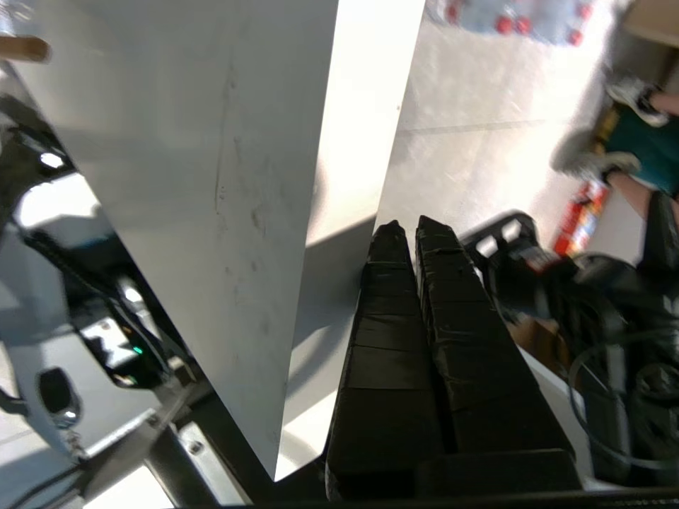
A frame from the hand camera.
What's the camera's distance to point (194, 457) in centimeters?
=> I'd estimate 40.1 cm.
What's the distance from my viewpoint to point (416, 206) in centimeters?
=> I'd say 131.8 cm.
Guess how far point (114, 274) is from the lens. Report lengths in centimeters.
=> Around 63.4 cm.
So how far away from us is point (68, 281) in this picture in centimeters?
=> Looks like 60.7 cm.
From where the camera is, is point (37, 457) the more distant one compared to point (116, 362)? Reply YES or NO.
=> YES.
